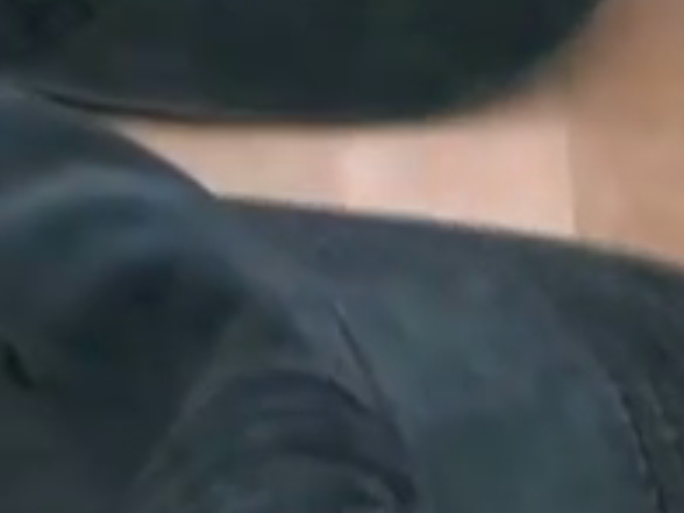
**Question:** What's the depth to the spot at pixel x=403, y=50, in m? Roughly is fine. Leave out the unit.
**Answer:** 0.24

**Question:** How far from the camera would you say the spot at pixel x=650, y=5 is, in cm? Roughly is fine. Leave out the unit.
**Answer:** 28

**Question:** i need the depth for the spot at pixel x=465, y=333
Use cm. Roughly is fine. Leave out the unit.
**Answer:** 17

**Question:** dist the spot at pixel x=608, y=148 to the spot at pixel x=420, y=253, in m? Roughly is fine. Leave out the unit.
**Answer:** 0.08

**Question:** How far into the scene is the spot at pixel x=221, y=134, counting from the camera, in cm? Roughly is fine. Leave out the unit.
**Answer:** 24

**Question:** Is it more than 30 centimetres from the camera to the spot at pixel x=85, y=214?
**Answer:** No

